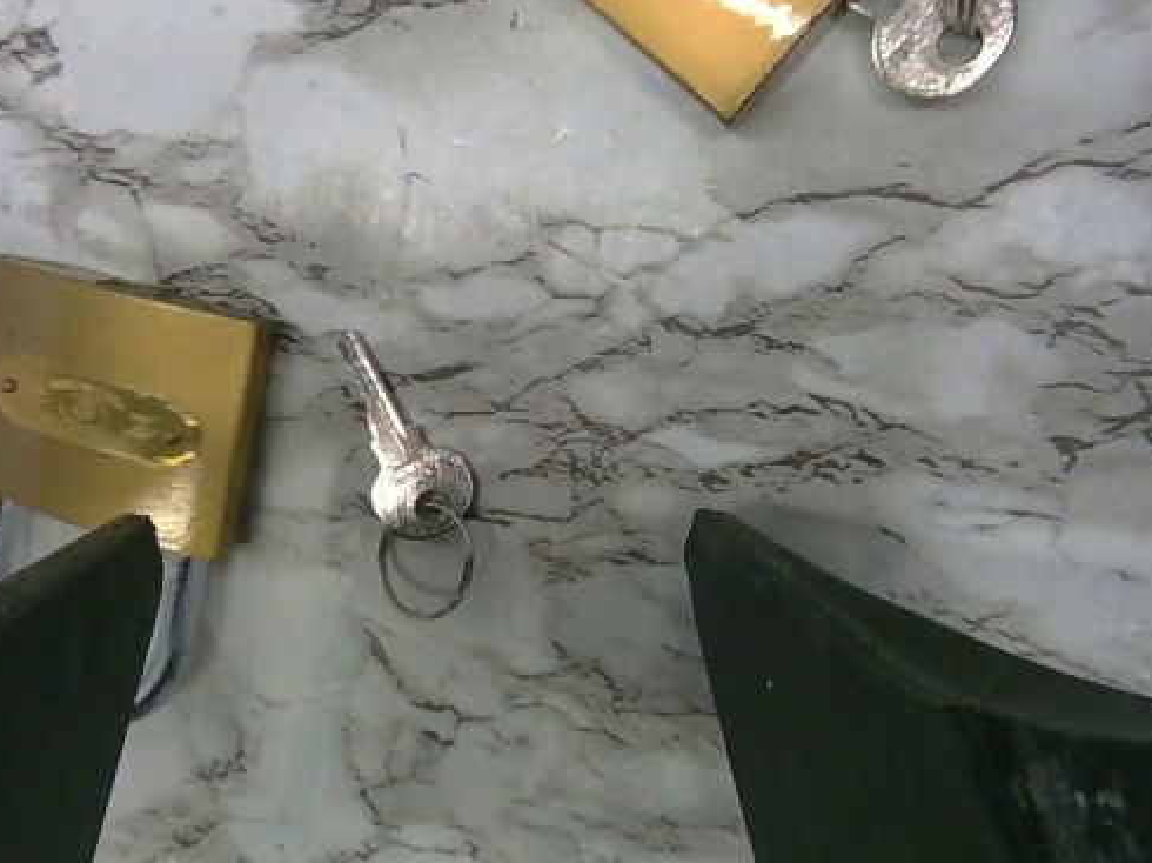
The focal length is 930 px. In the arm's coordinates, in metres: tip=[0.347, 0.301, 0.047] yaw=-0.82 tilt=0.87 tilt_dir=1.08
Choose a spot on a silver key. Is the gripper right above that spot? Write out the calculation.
Silver key: pixel (419, 471)
Going straight down, the gripper lands at: (484, 508)
Offset right in the image: about -0.012 m
Offset up in the image: about 0.007 m
Image right, in the arm's axes = (cos(yaw), sin(yaw)) = (cos(-0.82), sin(-0.82)) = (0.682, -0.731)
Image up, in the arm's axes = (-sin(yaw), cos(yaw)) = (0.731, 0.682)
Move = offset right * image right + offset up * image up = -0.012 * (0.682, -0.731) + 0.007 * (0.731, 0.682) = (-0.003, 0.014) m
Target = tip + move = (0.347, 0.301) + (-0.003, 0.014) = (0.344, 0.315) m
Distance to move = sqrt((-0.003)^2 + 0.014^2) = 0.014 m
Lined up (within 0.02 m)? 0.014 < 0.02, so yes
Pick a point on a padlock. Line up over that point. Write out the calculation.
Padlock: pixel (116, 393)
Going straight down, the gripper lands at: (484, 508)
Offset right in the image: about -0.071 m
Offset up in the image: about 0.022 m
Image right, in the arm's axes = (cos(yaw), sin(yaw)) = (cos(-0.82), sin(-0.82)) = (0.682, -0.731)
Image up, in the arm's axes = (-sin(yaw), cos(yaw)) = (0.731, 0.682)
Move = offset right * image right + offset up * image up = -0.071 * (0.682, -0.731) + 0.022 * (0.731, 0.682) = (-0.032, 0.067) m
Target = tip + move = (0.347, 0.301) + (-0.032, 0.067) = (0.315, 0.368) m
Distance to move = sqrt((-0.032)^2 + 0.067^2) = 0.074 m
Lined up to begin with (within 0.02 m)? 0.074 >= 0.02, so no
